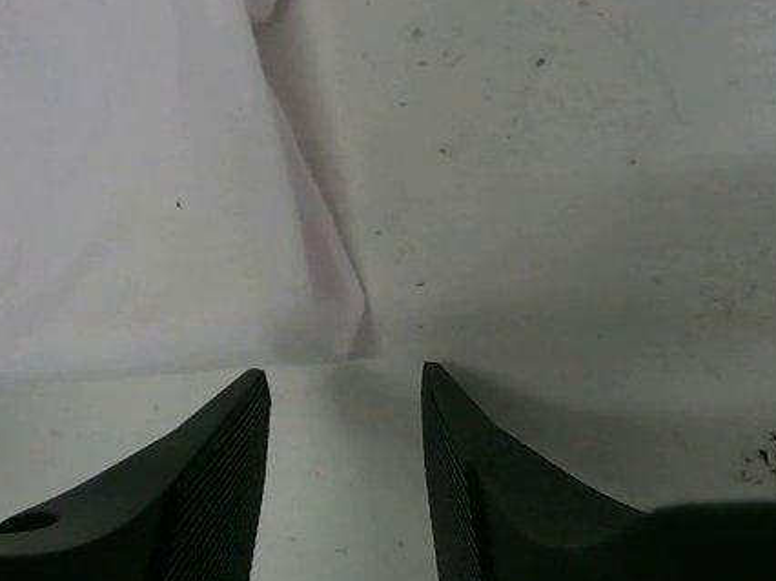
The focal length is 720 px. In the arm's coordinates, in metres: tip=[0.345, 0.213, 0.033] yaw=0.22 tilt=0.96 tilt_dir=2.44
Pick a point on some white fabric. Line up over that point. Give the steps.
White fabric: at (75, 192)
Going straight down, the gripper lands at: (386, 367)
Gap right in the picture: about -0.124 m
Gap up in the picture: about 0.038 m
Picture right, in the arm's axes = (cos(yaw), sin(yaw)) = (cos(0.22), sin(0.22)) = (0.976, 0.218)
Picture up, in the arm's axes = (-sin(yaw), cos(yaw)) = (-0.218, 0.976)
Move = gap right * picture right + gap up * picture up = -0.124 * (0.976, 0.218) + 0.038 * (-0.218, 0.976) = (-0.129, 0.010) m
Target = tip + move = (0.345, 0.213) + (-0.129, 0.010) = (0.216, 0.223) m
Distance to move = sqrt((-0.129)^2 + 0.010^2) = 0.129 m
Lined up before the move (within 0.02 m)? 0.129 >= 0.02, so no
